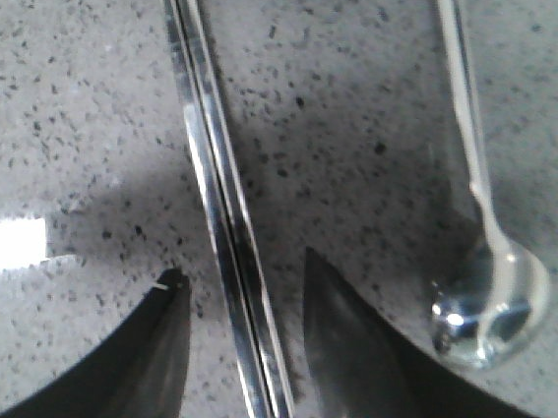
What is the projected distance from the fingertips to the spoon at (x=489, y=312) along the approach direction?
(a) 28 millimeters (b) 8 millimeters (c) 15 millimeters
(a)
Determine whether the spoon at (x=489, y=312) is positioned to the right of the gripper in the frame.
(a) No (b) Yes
(b)
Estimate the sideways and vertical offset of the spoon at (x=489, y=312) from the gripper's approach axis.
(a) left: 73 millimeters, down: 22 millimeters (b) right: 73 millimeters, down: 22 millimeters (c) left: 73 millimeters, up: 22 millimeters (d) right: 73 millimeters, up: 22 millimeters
(b)
